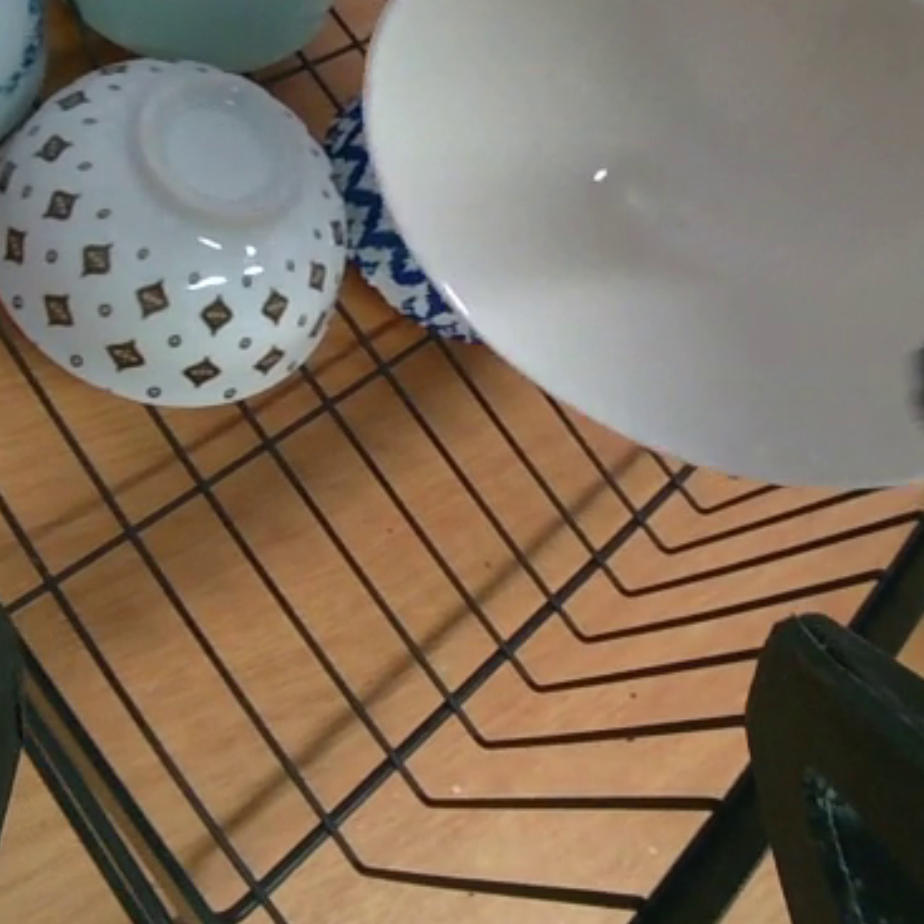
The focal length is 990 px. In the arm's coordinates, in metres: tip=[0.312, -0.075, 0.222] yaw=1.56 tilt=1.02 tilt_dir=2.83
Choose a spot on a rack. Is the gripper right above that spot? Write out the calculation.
Rack: pixel (388, 638)
Where the gripper would land: (39, 779)
Offset right in the picture ~ 0.104 m
Offset up in the picture ~ 0.046 m
Picture right, in the arm's axes = (cos(yaw), sin(yaw)) = (cos(1.56), sin(1.56)) = (0.011, 1.000)
Picture up, in the arm's axes = (-sin(yaw), cos(yaw)) = (-1.000, 0.011)
Move = offset right * picture right + offset up * picture up = 0.104 * (0.011, 1.000) + 0.046 * (-1.000, 0.011) = (-0.045, 0.105) m
Target = tip + move = (0.312, -0.075) + (-0.045, 0.105) = (0.267, 0.030) m
Length of the move = sqrt((-0.045)**2 + 0.105**2) = 0.114 m
Lined up (within 0.02 m)? 0.114 >= 0.02, so no
